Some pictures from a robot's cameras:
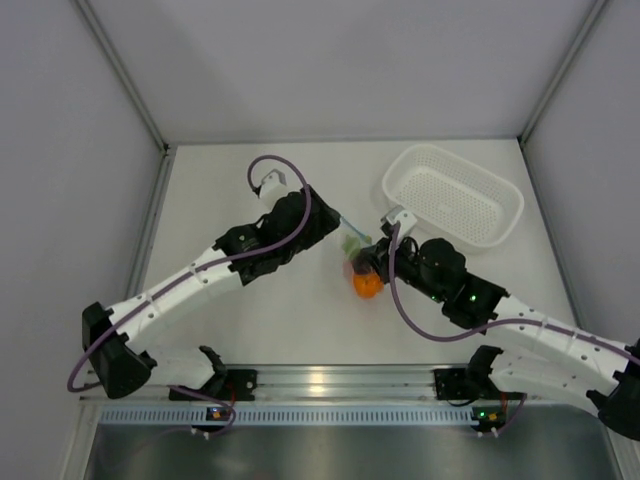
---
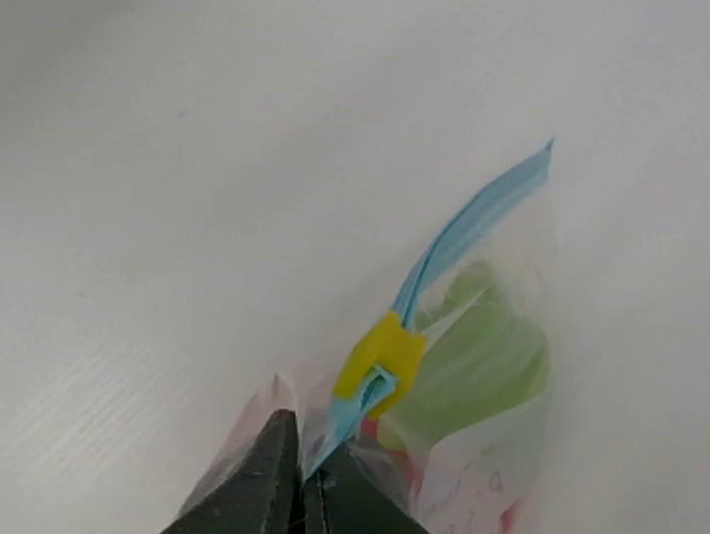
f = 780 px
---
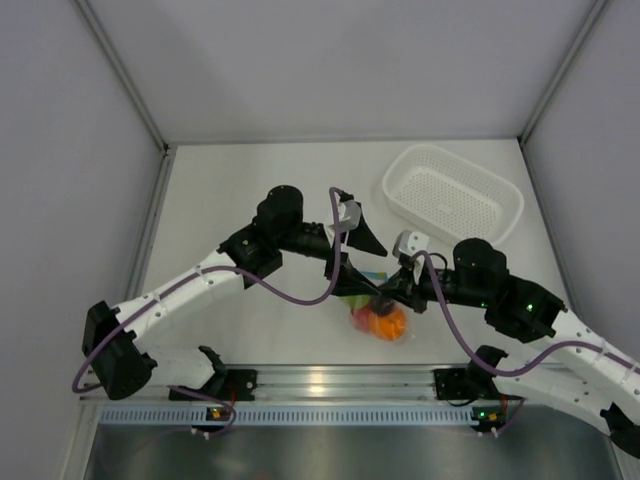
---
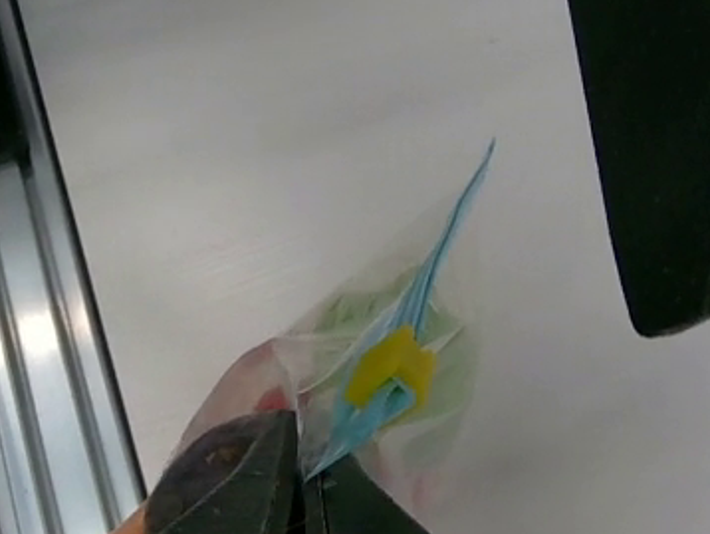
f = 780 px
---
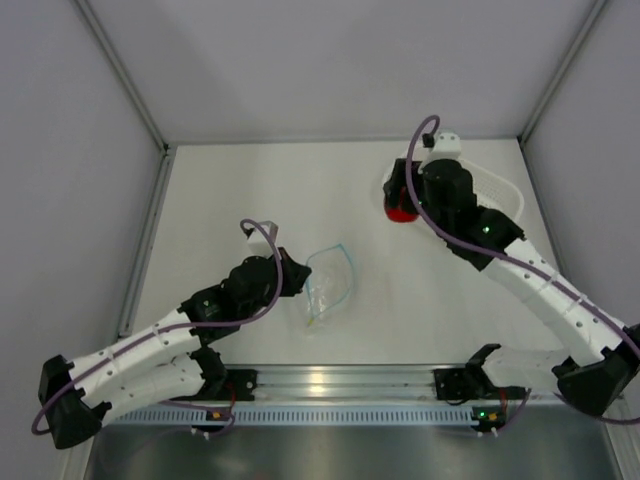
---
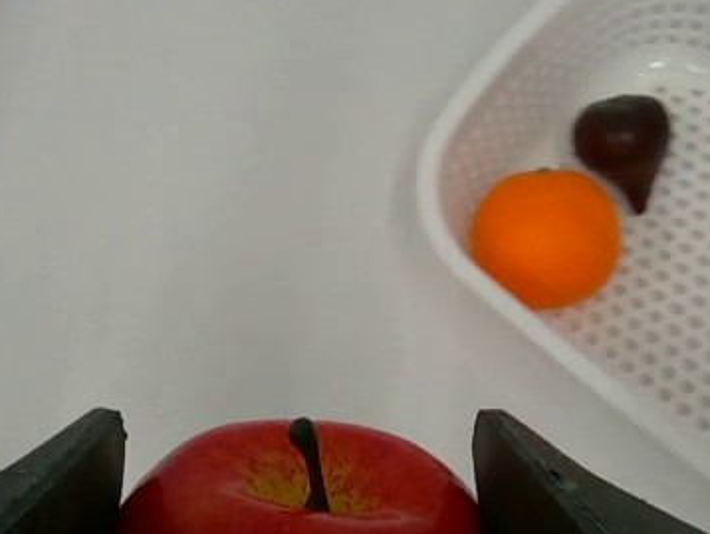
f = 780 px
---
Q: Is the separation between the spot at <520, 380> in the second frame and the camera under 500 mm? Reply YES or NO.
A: YES
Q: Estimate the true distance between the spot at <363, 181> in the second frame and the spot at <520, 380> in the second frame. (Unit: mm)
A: around 131 mm
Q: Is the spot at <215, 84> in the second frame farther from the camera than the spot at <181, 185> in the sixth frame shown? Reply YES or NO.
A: NO
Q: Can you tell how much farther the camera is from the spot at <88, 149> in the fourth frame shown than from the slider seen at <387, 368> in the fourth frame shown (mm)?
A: around 351 mm
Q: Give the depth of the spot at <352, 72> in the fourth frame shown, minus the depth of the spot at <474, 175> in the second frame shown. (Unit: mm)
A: 74 mm
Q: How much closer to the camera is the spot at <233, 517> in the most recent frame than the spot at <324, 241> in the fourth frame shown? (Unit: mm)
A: 311 mm
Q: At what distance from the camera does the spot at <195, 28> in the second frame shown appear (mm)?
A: around 461 mm
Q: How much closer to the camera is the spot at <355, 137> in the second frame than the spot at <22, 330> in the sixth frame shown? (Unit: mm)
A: 79 mm
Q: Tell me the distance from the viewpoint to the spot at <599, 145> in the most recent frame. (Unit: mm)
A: around 434 mm
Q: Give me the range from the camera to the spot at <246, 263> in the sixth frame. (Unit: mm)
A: around 491 mm
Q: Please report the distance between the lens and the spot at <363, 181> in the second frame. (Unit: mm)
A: around 408 mm
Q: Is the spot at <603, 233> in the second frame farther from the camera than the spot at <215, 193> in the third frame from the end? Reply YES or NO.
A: NO
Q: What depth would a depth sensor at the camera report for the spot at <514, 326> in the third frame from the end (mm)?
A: around 414 mm
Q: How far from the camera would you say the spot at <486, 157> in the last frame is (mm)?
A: around 444 mm
